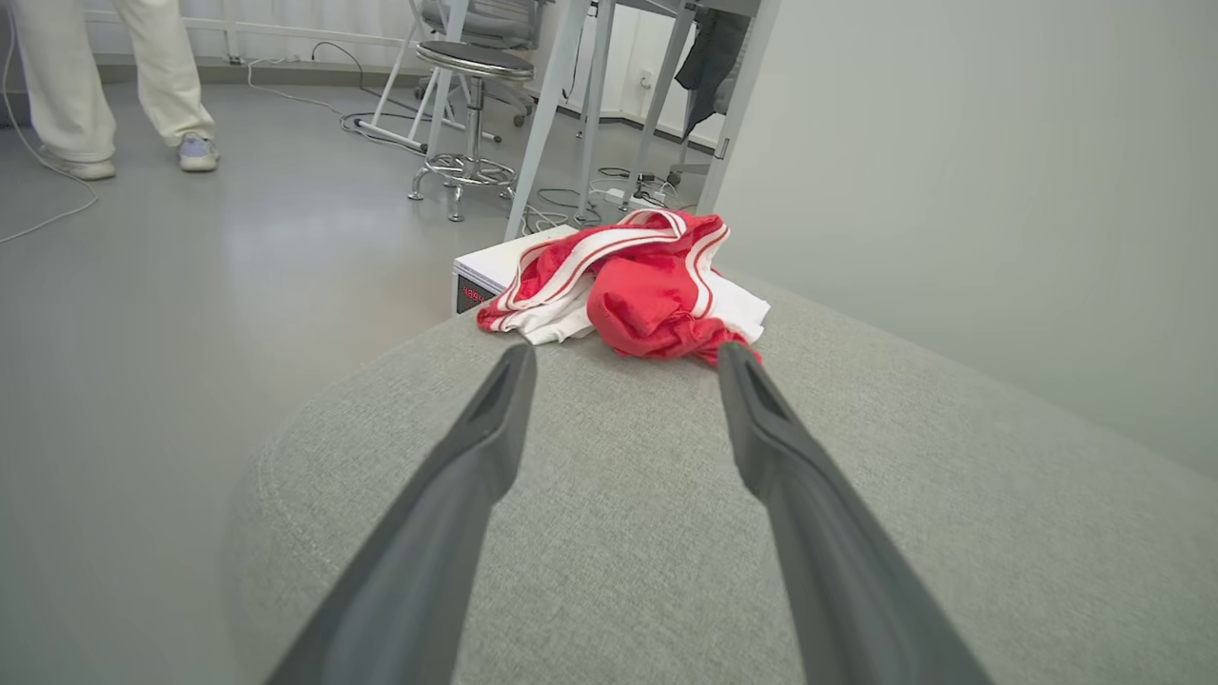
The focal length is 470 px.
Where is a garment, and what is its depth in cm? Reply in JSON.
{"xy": [619, 279], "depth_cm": 32.9}
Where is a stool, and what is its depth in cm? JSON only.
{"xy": [467, 169], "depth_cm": 145.1}
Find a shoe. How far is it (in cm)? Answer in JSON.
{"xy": [196, 150], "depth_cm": 127.7}
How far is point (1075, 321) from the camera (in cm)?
58.0
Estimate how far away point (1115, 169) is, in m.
0.51
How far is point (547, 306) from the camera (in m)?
0.36
